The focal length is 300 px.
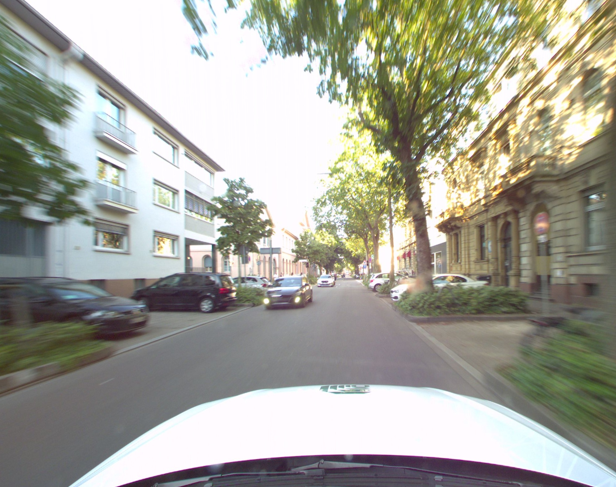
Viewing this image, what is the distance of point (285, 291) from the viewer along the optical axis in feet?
44.9

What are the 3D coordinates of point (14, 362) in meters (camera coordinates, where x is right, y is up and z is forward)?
(-4.46, -1.83, 5.07)

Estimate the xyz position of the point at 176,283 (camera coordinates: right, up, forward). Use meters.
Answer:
(-5.93, -1.89, 14.68)

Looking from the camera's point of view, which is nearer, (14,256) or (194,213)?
(14,256)

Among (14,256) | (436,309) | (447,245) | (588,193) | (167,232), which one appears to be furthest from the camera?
(447,245)

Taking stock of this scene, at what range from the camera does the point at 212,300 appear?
12845mm

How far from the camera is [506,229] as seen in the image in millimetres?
15710

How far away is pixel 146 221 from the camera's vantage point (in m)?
18.7

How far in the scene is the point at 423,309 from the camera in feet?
29.8

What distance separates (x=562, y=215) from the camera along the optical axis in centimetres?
1060

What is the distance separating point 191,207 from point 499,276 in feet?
69.9

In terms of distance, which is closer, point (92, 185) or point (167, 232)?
point (92, 185)

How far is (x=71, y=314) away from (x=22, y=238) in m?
8.62

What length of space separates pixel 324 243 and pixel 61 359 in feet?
195

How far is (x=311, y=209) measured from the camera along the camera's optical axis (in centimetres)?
3179

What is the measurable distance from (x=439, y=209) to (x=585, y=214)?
17.4 meters

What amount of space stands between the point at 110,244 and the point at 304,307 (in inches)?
407

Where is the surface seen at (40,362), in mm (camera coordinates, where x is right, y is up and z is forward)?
(-4201, -1886, 5198)

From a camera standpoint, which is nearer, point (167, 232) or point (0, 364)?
point (0, 364)

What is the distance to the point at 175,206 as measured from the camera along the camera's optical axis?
22.0 metres

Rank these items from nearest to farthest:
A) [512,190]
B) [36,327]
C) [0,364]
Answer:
[0,364] → [36,327] → [512,190]

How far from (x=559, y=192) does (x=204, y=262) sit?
3655 centimetres

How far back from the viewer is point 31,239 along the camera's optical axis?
12.7 meters
